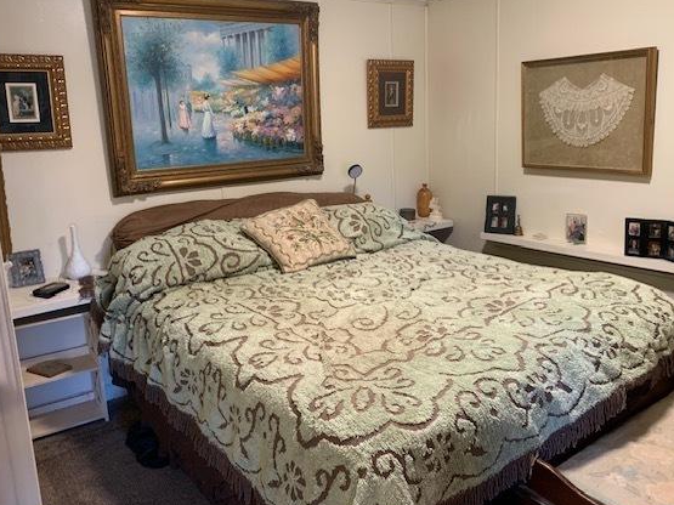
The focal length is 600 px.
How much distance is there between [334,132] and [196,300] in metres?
1.72

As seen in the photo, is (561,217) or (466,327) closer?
(466,327)

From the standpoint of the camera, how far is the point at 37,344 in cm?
302

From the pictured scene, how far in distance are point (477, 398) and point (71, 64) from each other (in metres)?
2.46

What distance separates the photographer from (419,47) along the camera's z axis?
159 inches

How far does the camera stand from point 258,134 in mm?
3474

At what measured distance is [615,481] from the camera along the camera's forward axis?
5.57 ft

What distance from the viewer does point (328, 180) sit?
3.82m

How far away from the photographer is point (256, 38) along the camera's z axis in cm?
337

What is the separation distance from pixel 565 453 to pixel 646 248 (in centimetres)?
155

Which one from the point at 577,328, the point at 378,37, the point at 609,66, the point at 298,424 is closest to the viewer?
the point at 298,424

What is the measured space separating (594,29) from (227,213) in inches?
85.5

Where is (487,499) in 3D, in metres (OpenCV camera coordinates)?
(0.41, 0.67, 1.61)

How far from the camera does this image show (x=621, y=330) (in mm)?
2045

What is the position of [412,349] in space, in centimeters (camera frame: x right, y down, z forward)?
(24, 31, 192)

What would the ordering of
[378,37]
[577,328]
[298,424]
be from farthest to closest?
[378,37] → [577,328] → [298,424]

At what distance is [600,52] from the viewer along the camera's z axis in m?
3.07

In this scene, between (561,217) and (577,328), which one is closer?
(577,328)

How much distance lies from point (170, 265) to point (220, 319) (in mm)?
585

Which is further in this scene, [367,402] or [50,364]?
[50,364]

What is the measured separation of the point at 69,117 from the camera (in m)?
2.93

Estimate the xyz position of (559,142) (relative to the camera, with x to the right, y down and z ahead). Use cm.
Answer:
(126, -62, 335)

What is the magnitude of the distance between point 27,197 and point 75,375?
89cm
